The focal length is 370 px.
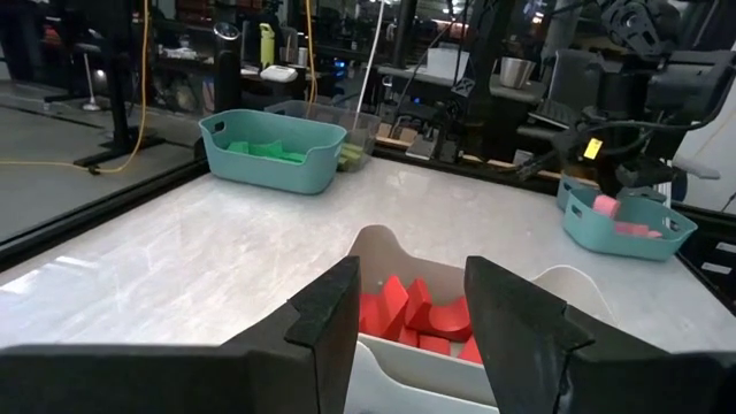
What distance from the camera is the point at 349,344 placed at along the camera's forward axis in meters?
0.085

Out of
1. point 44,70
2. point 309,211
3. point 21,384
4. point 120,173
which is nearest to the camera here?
point 21,384

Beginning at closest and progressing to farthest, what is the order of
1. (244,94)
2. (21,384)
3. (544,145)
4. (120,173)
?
1. (21,384)
2. (544,145)
3. (244,94)
4. (120,173)

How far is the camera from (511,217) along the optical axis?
61.2 centimetres

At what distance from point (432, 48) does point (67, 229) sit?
3.517ft

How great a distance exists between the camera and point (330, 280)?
0.087m

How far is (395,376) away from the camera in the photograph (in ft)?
0.734

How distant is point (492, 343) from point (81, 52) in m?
3.080

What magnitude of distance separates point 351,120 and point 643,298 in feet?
1.977

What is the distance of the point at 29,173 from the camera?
2572 mm

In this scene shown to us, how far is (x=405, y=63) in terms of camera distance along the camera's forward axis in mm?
1187

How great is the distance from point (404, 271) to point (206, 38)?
2766mm

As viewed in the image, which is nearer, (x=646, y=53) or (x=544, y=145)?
(x=646, y=53)

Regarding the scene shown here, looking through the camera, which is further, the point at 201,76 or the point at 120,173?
the point at 120,173

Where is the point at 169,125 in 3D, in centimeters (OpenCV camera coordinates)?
(-192.1, -80.8, 352.1)

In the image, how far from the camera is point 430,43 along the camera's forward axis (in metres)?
1.165

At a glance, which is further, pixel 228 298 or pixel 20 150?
pixel 20 150

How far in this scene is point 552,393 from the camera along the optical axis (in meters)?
0.063

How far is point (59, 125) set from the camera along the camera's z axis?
3.481 m

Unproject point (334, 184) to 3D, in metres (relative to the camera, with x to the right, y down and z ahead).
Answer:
(-0.063, -0.044, 0.630)

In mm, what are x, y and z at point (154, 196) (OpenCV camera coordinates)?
(-292, -20, 498)

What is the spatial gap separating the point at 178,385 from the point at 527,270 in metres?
0.482

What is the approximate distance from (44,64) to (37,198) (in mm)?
2241
